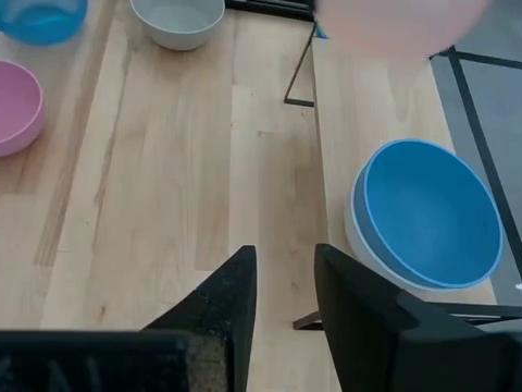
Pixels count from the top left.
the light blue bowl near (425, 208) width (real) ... 14.7 centimetres.
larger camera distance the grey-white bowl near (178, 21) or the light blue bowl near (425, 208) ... The grey-white bowl.
